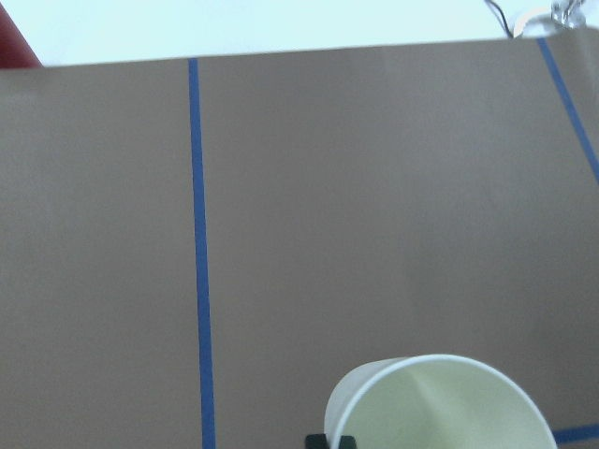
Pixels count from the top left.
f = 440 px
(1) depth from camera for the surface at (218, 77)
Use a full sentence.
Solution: From where the picture was taken, the surface at (218, 77) is about 18.9 inches away.
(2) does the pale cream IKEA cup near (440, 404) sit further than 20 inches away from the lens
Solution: no
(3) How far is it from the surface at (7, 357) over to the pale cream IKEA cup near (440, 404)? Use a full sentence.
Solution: The surface at (7, 357) and the pale cream IKEA cup near (440, 404) are 13.2 inches apart.
